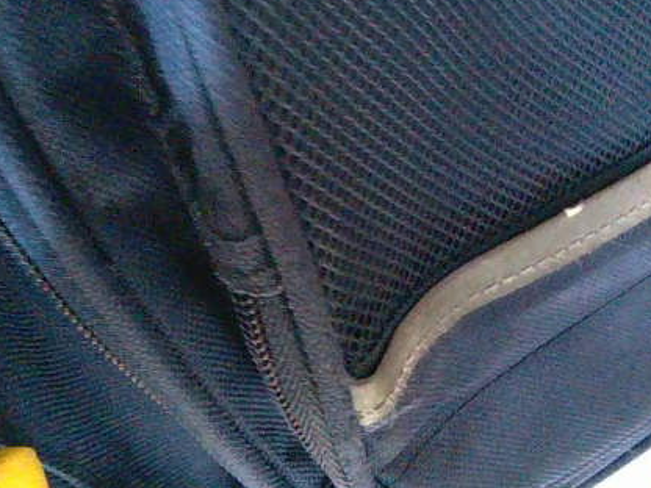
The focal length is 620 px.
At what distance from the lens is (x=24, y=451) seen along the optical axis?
90mm

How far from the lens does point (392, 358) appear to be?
0.106 metres

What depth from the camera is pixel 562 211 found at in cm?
11.1

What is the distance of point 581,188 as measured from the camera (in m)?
0.112

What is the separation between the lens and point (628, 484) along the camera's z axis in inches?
17.89
